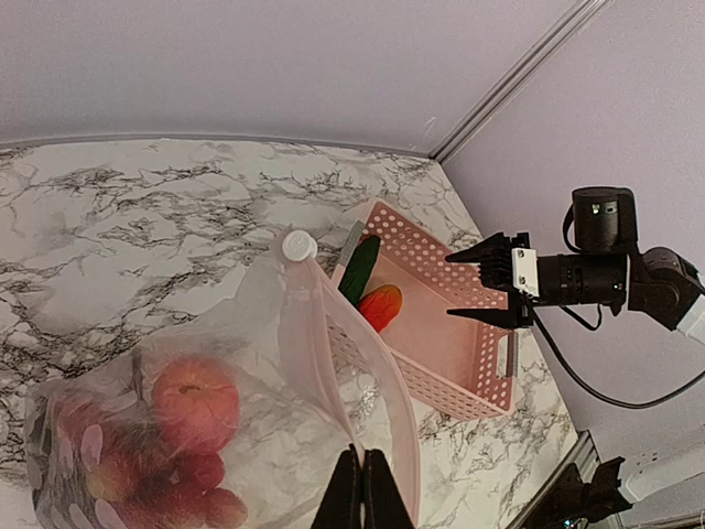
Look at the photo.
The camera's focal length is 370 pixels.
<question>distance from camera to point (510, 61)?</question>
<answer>644 millimeters from the camera.</answer>
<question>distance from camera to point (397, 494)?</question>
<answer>69 millimeters from the camera.</answer>
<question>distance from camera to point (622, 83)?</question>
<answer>520 millimeters from the camera.</answer>
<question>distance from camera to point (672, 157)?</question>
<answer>477 millimeters from the camera.</answer>
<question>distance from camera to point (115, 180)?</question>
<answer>396 millimeters from the camera.</answer>
